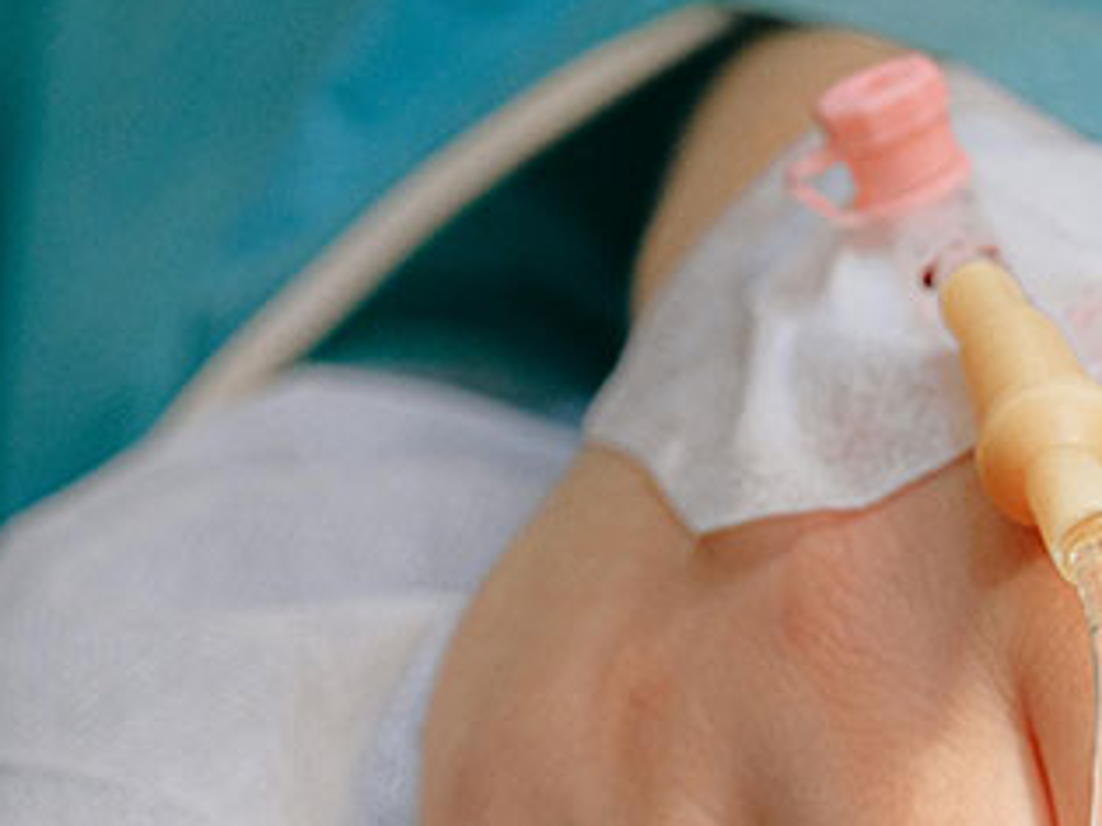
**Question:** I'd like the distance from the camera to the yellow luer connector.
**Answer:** 25.6 centimeters

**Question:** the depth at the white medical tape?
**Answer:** 28.4 centimeters

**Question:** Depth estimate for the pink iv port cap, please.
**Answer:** 29.1 centimeters

